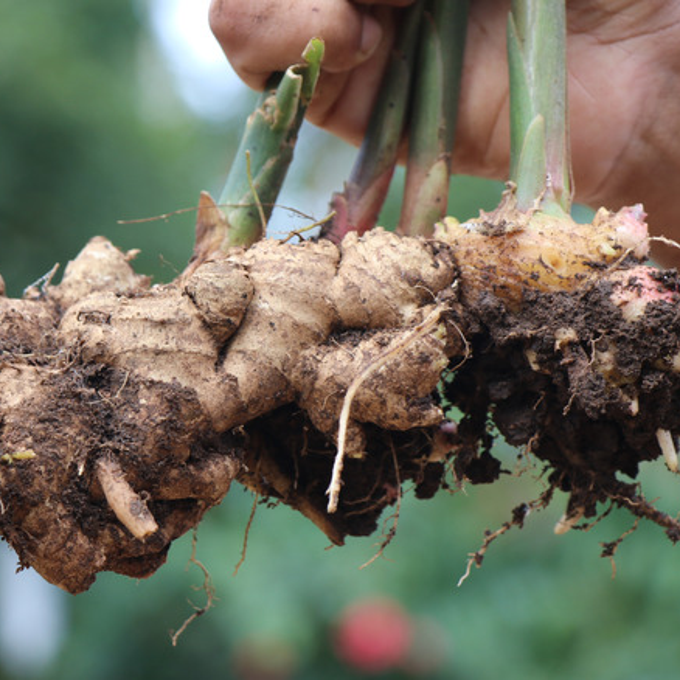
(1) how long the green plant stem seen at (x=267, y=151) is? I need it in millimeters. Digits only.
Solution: 61
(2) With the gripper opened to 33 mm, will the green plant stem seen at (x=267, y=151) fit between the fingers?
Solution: yes
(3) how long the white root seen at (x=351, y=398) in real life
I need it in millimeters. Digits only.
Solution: 54
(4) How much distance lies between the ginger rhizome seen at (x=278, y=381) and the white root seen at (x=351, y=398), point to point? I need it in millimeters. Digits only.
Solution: 23
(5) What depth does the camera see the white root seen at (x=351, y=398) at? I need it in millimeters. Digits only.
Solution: 334
